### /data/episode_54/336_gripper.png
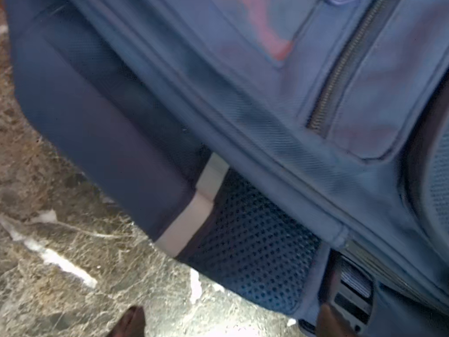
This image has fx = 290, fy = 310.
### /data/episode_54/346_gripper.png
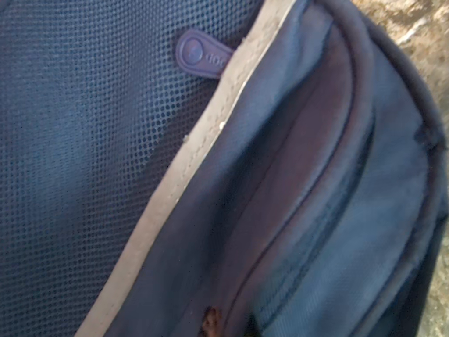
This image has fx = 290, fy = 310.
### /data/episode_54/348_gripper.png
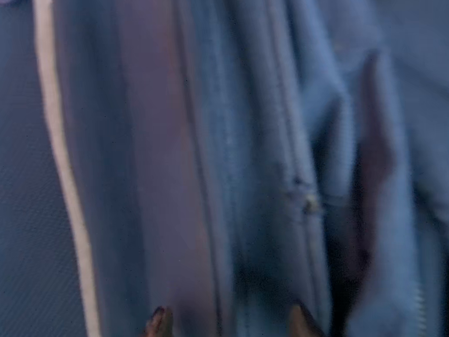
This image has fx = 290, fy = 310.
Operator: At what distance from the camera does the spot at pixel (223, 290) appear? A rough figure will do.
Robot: 9 cm
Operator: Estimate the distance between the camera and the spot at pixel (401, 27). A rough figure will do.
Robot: 9 cm
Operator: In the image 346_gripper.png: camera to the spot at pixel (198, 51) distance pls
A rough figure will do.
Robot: 10 cm
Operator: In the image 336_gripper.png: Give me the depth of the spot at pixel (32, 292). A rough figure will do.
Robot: 15 cm
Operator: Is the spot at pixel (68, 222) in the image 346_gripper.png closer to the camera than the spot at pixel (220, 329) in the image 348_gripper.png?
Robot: No
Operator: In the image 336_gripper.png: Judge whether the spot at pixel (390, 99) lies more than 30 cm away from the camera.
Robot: No
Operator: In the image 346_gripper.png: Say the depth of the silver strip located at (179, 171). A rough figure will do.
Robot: 10 cm
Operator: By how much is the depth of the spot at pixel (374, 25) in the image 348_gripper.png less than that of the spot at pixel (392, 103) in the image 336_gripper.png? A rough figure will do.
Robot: 5 cm
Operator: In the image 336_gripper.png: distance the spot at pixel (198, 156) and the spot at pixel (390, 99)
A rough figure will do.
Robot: 9 cm
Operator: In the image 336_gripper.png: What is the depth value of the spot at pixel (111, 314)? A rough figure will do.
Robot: 16 cm
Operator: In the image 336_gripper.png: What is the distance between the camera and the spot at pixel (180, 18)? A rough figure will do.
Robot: 11 cm
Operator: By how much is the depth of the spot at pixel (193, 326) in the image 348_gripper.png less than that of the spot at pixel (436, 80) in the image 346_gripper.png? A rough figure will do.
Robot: 11 cm
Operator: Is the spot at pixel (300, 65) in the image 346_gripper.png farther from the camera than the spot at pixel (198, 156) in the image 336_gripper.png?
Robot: No
